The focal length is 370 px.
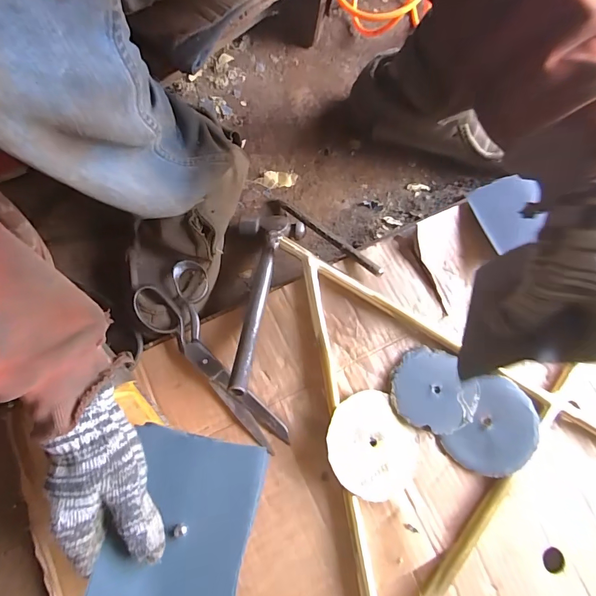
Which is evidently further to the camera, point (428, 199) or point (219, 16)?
point (428, 199)

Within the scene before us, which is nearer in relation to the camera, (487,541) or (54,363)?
(54,363)

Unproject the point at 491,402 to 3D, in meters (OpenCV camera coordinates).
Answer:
(0.216, 0.117, 0.413)

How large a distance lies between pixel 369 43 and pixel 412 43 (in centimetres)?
23.2

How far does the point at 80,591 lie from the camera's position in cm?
37.5

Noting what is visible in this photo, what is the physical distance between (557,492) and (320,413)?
27.5 centimetres

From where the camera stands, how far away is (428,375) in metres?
0.43

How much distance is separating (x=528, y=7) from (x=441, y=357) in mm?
324

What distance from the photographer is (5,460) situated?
1.327 feet

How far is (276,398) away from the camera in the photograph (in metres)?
0.43

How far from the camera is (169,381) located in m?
0.42

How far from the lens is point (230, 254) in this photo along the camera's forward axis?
505 mm

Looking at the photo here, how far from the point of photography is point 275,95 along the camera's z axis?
58.0 cm

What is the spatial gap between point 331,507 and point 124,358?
266mm

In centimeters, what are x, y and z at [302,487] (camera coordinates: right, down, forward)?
(0.5, 20.6, 40.2)

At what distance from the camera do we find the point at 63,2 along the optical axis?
161 millimetres

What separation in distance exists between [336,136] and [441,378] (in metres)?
0.38

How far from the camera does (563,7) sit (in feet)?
0.72

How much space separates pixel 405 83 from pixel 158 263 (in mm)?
371

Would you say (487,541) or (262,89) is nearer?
(487,541)

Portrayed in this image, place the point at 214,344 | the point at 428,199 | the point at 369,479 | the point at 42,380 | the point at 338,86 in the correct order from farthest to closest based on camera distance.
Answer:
the point at 338,86, the point at 428,199, the point at 214,344, the point at 369,479, the point at 42,380

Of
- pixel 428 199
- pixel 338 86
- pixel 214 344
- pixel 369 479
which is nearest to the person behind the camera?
pixel 369 479

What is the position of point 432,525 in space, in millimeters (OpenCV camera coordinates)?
(143, 241, 392)
